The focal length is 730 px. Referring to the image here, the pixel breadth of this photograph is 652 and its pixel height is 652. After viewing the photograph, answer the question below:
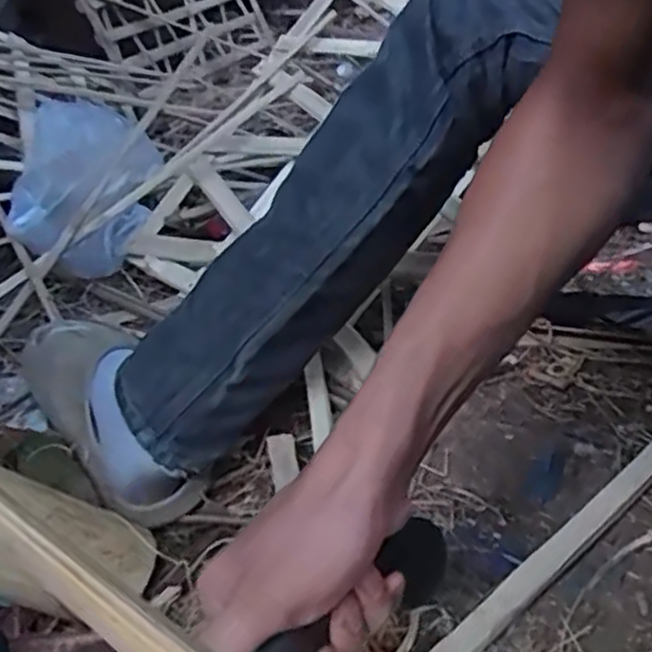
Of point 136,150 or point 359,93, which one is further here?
point 136,150

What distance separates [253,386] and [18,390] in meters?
0.310

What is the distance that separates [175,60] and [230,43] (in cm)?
18.0

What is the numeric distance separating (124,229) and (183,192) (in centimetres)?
8.8

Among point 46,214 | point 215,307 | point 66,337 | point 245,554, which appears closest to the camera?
point 245,554

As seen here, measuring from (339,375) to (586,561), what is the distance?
272 mm

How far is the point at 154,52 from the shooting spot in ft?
4.469

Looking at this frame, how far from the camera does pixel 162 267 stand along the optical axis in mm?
879

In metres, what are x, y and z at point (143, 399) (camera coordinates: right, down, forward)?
(-0.141, 0.056, 0.579)

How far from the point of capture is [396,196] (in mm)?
521

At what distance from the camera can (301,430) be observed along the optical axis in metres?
0.658

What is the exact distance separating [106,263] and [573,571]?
0.647 metres

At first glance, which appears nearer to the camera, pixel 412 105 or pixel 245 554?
pixel 245 554

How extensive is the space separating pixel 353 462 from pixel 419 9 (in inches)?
13.69

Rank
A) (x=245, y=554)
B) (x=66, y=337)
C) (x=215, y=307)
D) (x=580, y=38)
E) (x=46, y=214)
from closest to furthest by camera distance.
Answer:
(x=245, y=554) < (x=580, y=38) < (x=215, y=307) < (x=66, y=337) < (x=46, y=214)

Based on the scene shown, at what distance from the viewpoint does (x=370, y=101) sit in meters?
0.536

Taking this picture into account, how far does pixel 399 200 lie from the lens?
1.715ft

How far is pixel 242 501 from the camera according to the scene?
62.4cm

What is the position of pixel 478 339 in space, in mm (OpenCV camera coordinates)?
(74, 6, 345)

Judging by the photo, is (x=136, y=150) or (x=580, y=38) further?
(x=136, y=150)

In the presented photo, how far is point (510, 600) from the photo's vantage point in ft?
1.471

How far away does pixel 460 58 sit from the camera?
1.595 feet

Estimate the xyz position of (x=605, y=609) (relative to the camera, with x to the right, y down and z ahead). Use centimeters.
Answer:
(17.8, 18.0, 45.5)
